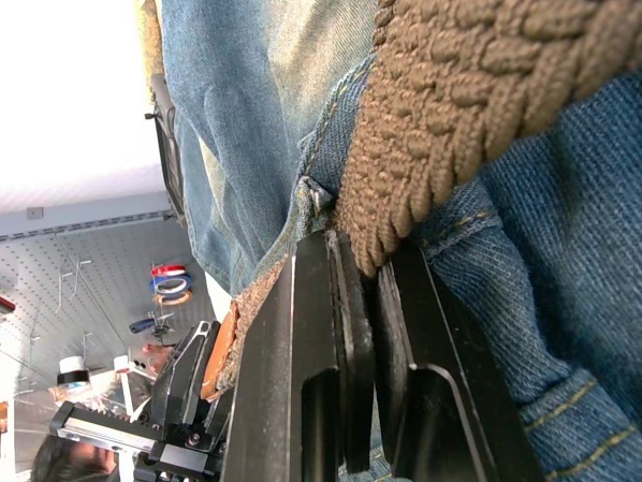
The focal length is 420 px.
is the surface at column 640, row 453 further away than 1.8 inches from cam Yes
Is the surface at column 291, row 91 nearer the camera than the surface at column 371, row 309, or is it the reverse? The surface at column 371, row 309
Need depth of the surface at column 508, row 305 from the camera. Answer in inches. No need to be exact. 3 inches
Depth of the surface at column 594, row 156 from the viewer? Answer in inches. No need to be exact. 3 inches
Give me the depth of the surface at column 549, row 250. Answer in inches. No need to be exact. 3 inches
Find the depth of the surface at column 568, row 253. Answer in inches. No need to be exact. 3 inches
